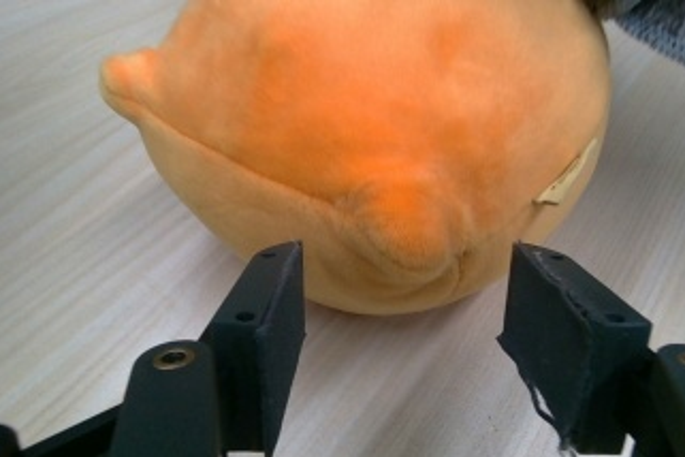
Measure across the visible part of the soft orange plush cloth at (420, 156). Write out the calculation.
True size ≈ 12.9 cm
Opposite edges: (152, 156), (596, 156)
Size in pixels = 596 - 152 = 444 px
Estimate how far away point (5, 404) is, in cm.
14.4
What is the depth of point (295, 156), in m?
0.117
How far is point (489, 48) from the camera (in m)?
0.115
